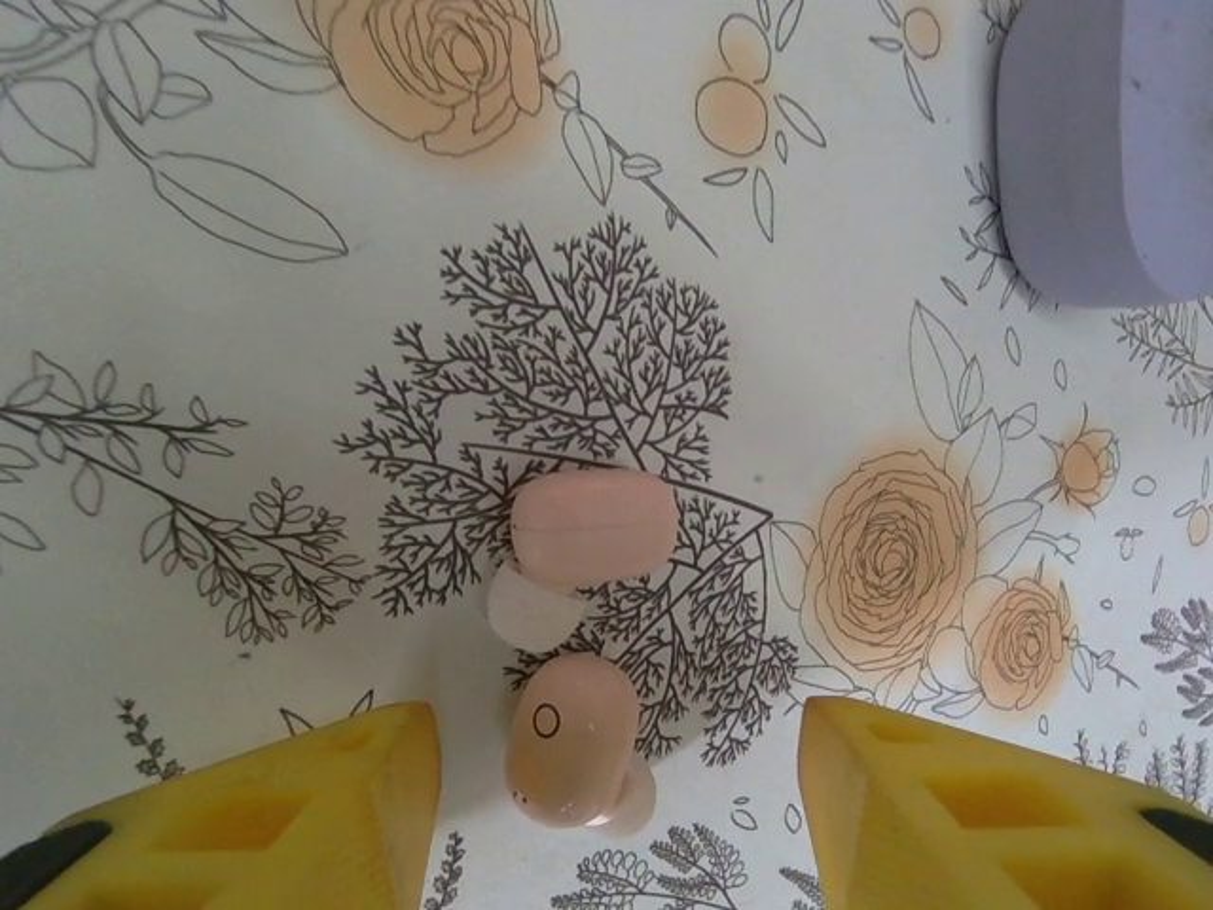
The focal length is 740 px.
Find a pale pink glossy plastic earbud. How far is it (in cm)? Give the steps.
Location: (575, 772)
Endpoints: (580, 655), (580, 825)
Apparent span = 825 - 655 = 170 px
Real span: about 2.1 cm
Depth = focal length * real span / apparent span = 740 * 2.1 / 170 = 9.1 cm
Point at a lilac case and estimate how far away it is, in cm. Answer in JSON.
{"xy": [1105, 80], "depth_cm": 11.0}
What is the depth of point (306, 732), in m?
0.081
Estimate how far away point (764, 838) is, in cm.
12.1
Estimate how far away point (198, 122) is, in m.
0.078
